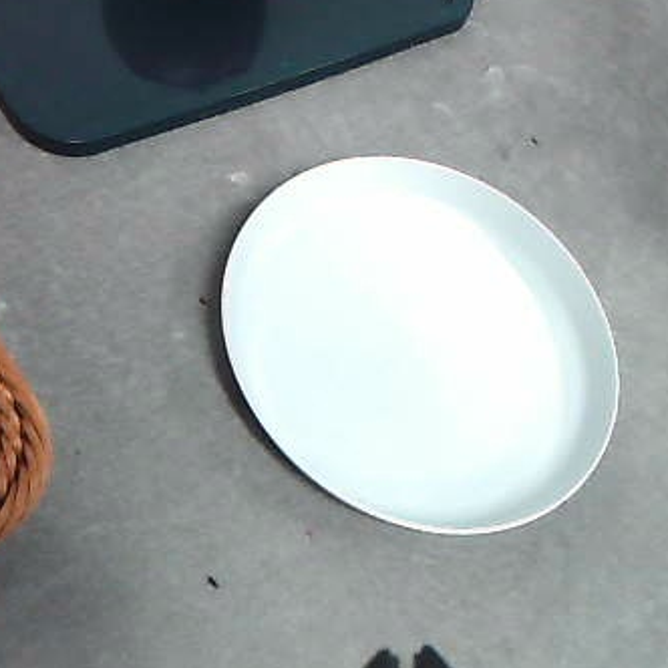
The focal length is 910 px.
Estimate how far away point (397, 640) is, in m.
0.36
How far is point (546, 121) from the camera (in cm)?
50.9
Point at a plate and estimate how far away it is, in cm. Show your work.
Location: (417, 341)
Opposite edges: (269, 196), (569, 496)
Size in the image = √((569 - 269)² + (496 - 196)²) = 424 px
Actual size ≈ 18.9 cm
Distance from the camera = focal length × actual size / size in the image = 910 × 18.9 / 424 = 40.6 cm
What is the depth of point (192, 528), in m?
0.35
